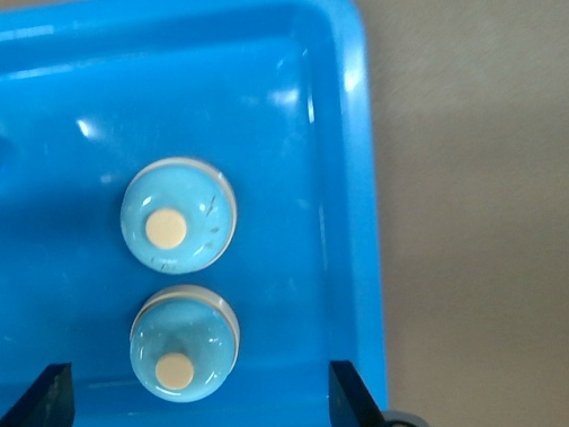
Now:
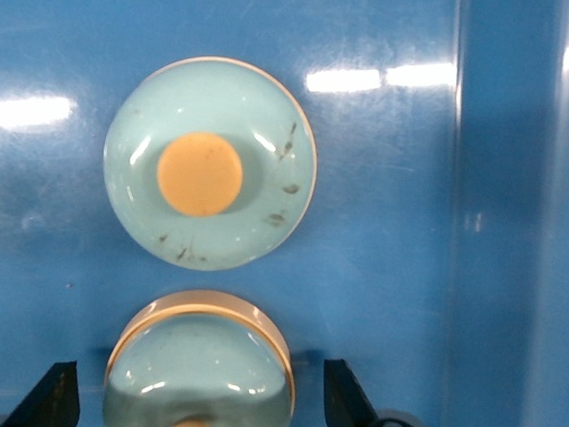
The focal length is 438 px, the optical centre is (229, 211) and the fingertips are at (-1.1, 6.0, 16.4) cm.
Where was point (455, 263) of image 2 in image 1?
[326, 255]
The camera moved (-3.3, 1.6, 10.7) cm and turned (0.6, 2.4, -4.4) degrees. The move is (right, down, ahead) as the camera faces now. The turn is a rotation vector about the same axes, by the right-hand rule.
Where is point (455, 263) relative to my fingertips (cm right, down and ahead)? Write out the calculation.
In image 1: (326, 255)
Lens distortion: small
Without the rotation = (326, 255) rotated by (-0.6, -2.4, 4.4) degrees = (303, 266)
Parallax in x = 303 - 455 = -152 px
Pixels from centre = 303 - 229 = 74 px
Depth = (focal length * move right - pixels from centre * move ahead) / parallax = (438 * (-3.3) - 74 * 10.7) / (-152) = (-1445.4 - 791.8) / (-152) = -2237.2 / (-152) = 14.7 cm
Right of the camera = (x - centre x) * depth / focal length = (455 - 229) * 14.7 / 438 = 7.6 cm
Down from the camera = (y - centre y) * depth / focal length = (263 - 211) * 14.7 / 438 = 1.7 cm
Offset = (right, down, depth) - fingertips = (7.6, 1.7, 14.7) - (-1.1, 6.0, 16.4) = (8.7, -4.3, -1.7) cm
Between the fingers? no
